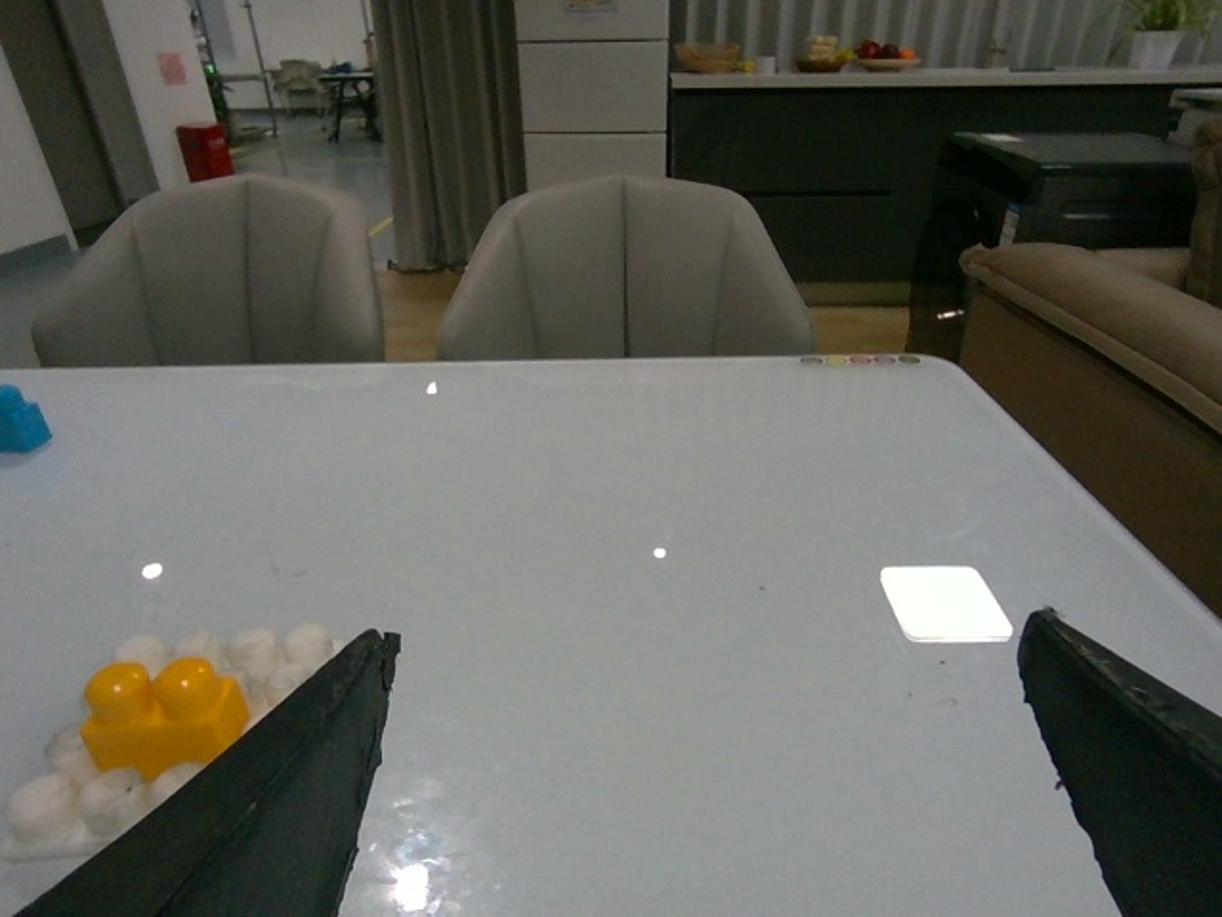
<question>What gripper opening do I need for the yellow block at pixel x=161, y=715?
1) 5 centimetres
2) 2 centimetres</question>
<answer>1) 5 centimetres</answer>
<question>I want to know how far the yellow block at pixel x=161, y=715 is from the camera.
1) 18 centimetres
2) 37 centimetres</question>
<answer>2) 37 centimetres</answer>
